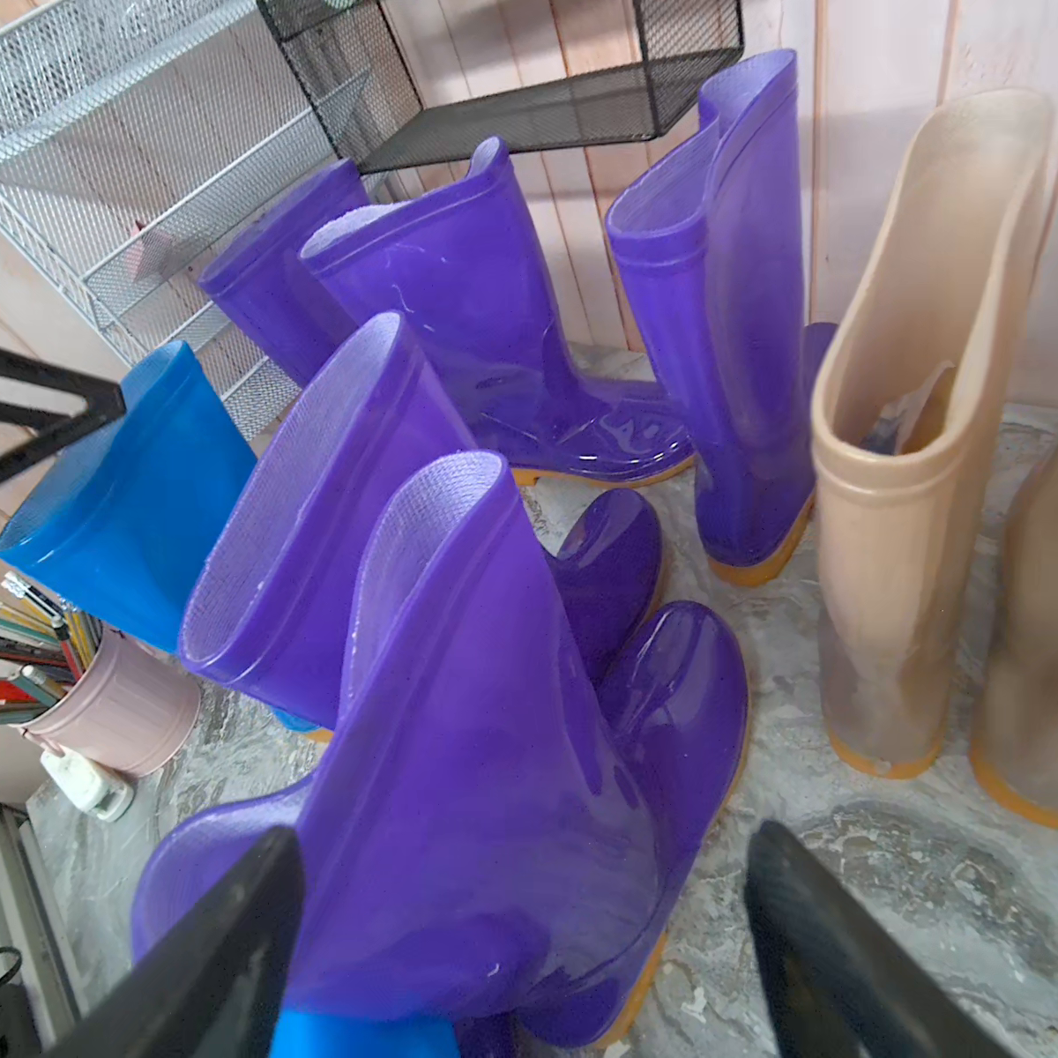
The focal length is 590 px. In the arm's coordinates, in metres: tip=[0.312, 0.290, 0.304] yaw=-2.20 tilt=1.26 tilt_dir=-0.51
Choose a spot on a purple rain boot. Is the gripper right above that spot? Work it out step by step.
Purple rain boot: pixel (705, 222)
Spot straight below the gripper: (745, 1054)
Error right in the image ≈ 0.070 m, after correcting for the viewing angle (in raw pixels, the point is left of the landing spot)
Error up in the image ≈ 0.223 m
Image right, in the arm's axes = (cos(yaw), sin(yaw)) = (cos(-2.20), sin(-2.20)) = (-0.589, -0.808)
Image up, in the arm's axes = (-sin(yaw), cos(yaw)) = (0.808, -0.589)
Move = error right × image right + error up × image up = 0.070 × (-0.589, -0.808) + 0.223 × (0.808, -0.589) = (0.139, -0.188) m
Goal = tip + move = (0.312, 0.290) + (0.139, -0.188) = (0.451, 0.102) m
Distance to move = √(0.139² + (-0.188)²) = 0.234 m
Lined up (within 0.02 m)? 0.234 ≥ 0.02, so no
